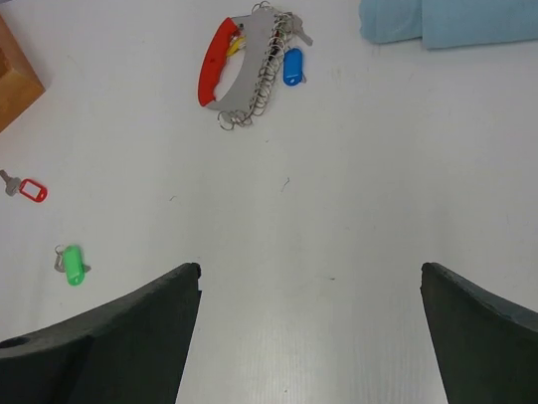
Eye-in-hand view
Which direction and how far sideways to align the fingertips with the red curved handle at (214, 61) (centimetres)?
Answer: left by 12.0 centimeters
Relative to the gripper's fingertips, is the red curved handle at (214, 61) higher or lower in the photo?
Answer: higher
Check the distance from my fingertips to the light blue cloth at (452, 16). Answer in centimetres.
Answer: about 33.3 centimeters
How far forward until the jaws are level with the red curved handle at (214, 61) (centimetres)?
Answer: about 37.2 centimeters
